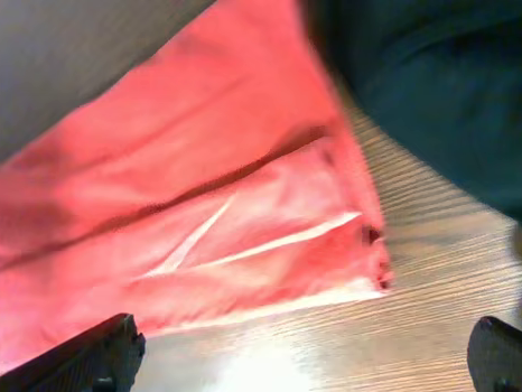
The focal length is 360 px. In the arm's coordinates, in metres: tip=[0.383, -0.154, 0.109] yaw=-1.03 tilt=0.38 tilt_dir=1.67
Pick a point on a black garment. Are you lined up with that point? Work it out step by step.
Black garment: pixel (513, 85)
Going straight down, the gripper lands at: (378, 211)
Gap right in the picture ~ 0.053 m
Gap up in the picture ~ 0.065 m
Picture right, in the arm's axes = (cos(yaw), sin(yaw)) = (cos(-1.03), sin(-1.03)) = (0.515, -0.857)
Picture up, in the arm's axes = (-sin(yaw), cos(yaw)) = (0.857, 0.515)
Move = gap right * picture right + gap up * picture up = 0.053 * (0.515, -0.857) + 0.065 * (0.857, 0.515) = (0.083, -0.012) m
New position = tip + move = (0.383, -0.154) + (0.083, -0.012) = (0.466, -0.166) m
Distance to move = sqrt(0.083**2 + (-0.012)**2) = 0.084 m
Lined up (within 0.02 m)? 0.084 >= 0.02, so no
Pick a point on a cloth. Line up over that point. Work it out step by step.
Cloth: pixel (182, 212)
Going straight down, the gripper lands at: (378, 211)
Gap right in the picture ~ -0.134 m
Gap up in the picture ~ -0.016 m
Picture right, in the arm's axes = (cos(yaw), sin(yaw)) = (cos(-1.03), sin(-1.03)) = (0.515, -0.857)
Picture up, in the arm's axes = (-sin(yaw), cos(yaw)) = (0.857, 0.515)
Move = gap right * picture right + gap up * picture up = -0.134 * (0.515, -0.857) + (-0.016) * (0.857, 0.515) = (-0.083, 0.107) m
New position = tip + move = (0.383, -0.154) + (-0.083, 0.107) = (0.300, -0.047) m
Distance to move = sqrt((-0.083)**2 + 0.107**2) = 0.135 m
Lined up to begin with (within 0.02 m)? 0.135 >= 0.02, so no
